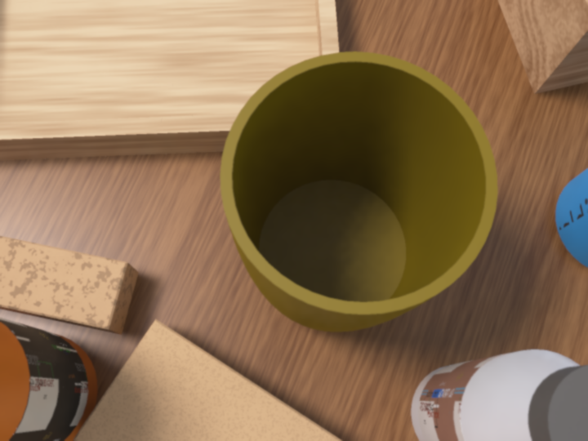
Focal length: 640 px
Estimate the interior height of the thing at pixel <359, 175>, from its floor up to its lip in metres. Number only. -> 0.10
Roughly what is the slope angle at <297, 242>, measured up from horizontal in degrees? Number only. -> 0
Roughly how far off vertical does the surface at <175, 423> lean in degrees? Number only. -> 90
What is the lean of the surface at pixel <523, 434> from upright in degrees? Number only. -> 18
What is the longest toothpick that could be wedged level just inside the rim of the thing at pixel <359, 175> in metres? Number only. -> 0.08
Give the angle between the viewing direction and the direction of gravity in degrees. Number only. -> 16
